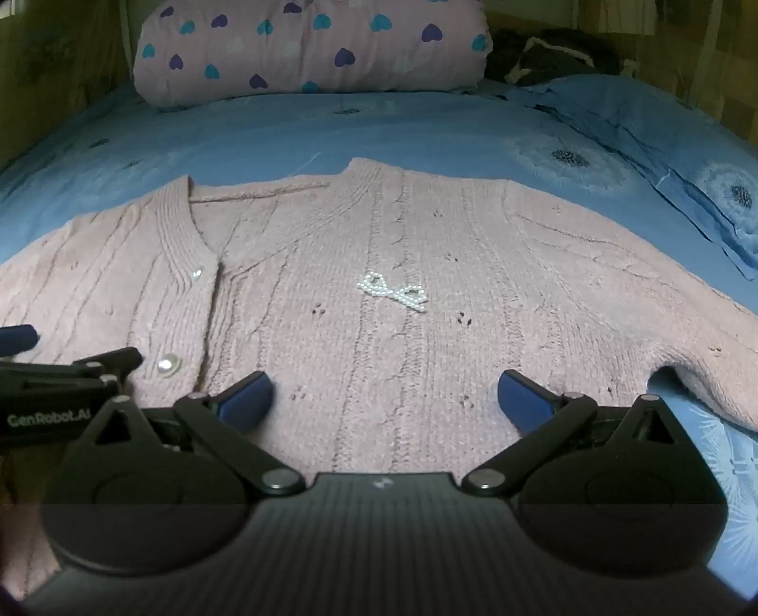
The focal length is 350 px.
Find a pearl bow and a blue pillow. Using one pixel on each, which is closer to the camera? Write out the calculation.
Pearl bow: at (397, 294), depth ≈ 18.5 cm
Blue pillow: at (663, 142), depth ≈ 37.2 cm
Comparison: 18.5 < 37.2
Answer: pearl bow
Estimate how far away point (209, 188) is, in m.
0.30
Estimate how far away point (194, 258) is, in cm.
21.5
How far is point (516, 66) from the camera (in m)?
0.92
